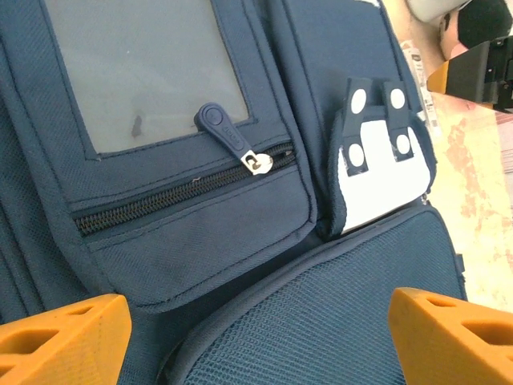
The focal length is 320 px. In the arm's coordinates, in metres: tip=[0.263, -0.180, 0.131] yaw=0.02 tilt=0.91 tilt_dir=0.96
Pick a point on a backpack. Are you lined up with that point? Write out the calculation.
Backpack: at (218, 162)
Spot straight below the gripper: (197, 297)
Gap right in the image ≈ 0.007 m
Gap up in the image ≈ 0.059 m
Image right, in the arm's axes = (cos(yaw), sin(yaw)) = (cos(0.02), sin(0.02)) = (1.000, 0.020)
Image up, in the arm's axes = (-sin(yaw), cos(yaw)) = (-0.020, 1.000)
Move = gap right × image right + gap up × image up = 0.007 × (1.000, 0.020) + 0.059 × (-0.020, 1.000) = (0.006, 0.059) m
New position = tip + move = (0.263, -0.180) + (0.006, 0.059) = (0.269, -0.121) m
Distance to move = √(0.006² + 0.059²) = 0.059 m
Lined up (within 0.02 m)? 0.059 ≥ 0.02, so no
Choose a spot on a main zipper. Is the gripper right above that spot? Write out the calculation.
Main zipper: at (211, 119)
Spot straight below the gripper: (197, 297)
Gap right in the image ≈ 0.001 m
Gap up in the image ≈ 0.076 m
Image right, in the arm's axes = (cos(yaw), sin(yaw)) = (cos(0.02), sin(0.02)) = (1.000, 0.020)
Image up, in the arm's axes = (-sin(yaw), cos(yaw)) = (-0.020, 1.000)
Move = gap right × image right + gap up × image up = 0.001 × (1.000, 0.020) + 0.076 × (-0.020, 1.000) = (-0.001, 0.076) m
New position = tip + move = (0.263, -0.180) + (-0.001, 0.076) = (0.262, -0.104) m
Distance to move = √((-0.001)² + 0.076²) = 0.076 m
Lined up (within 0.02 m)? 0.076 ≥ 0.02, so no
